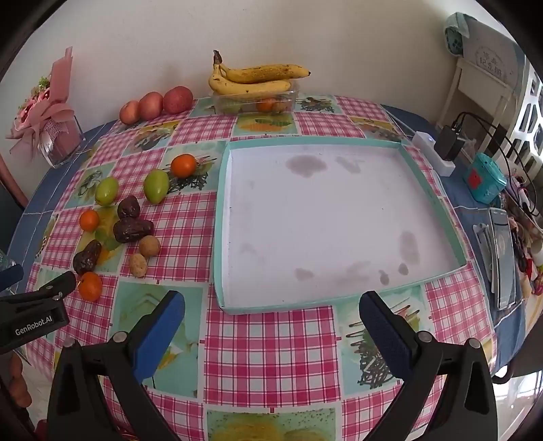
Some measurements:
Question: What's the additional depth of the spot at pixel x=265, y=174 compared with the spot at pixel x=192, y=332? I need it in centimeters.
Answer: 10.6 cm farther.

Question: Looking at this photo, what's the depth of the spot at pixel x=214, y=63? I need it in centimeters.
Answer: I'd estimate 32.9 cm.

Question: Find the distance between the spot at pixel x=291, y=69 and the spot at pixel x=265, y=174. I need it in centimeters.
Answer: Looks like 27.5 cm.

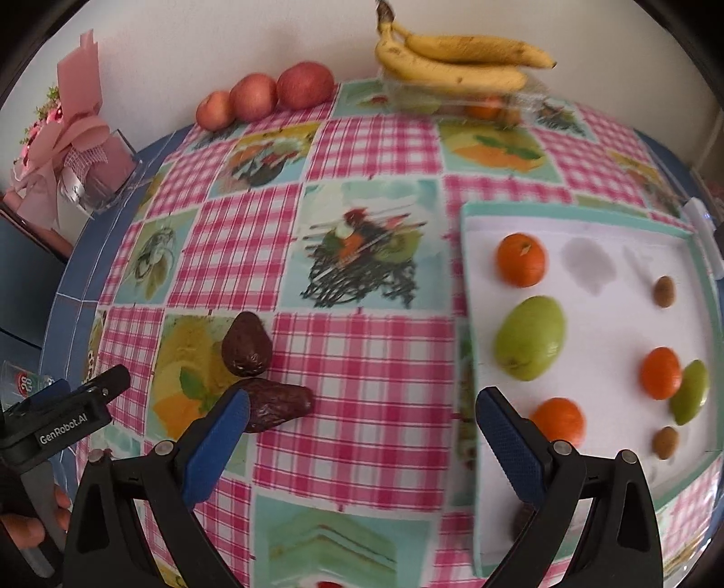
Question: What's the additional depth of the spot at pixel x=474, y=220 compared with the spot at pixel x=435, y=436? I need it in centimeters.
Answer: 3.0 cm farther.

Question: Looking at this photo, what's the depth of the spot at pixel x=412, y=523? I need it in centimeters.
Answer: I'd estimate 13.0 cm.

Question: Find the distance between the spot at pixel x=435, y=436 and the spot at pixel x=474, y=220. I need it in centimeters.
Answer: Looks like 14.6 cm.

